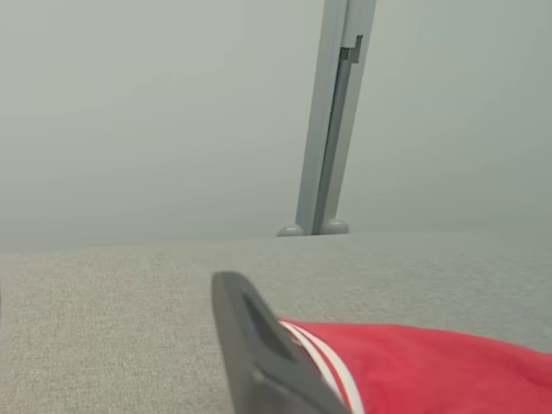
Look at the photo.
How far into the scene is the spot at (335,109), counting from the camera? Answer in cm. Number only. 80.1
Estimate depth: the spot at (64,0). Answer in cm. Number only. 61.8
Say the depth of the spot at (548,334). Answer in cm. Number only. 38.7
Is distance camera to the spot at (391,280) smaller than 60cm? yep
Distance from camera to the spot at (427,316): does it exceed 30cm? yep
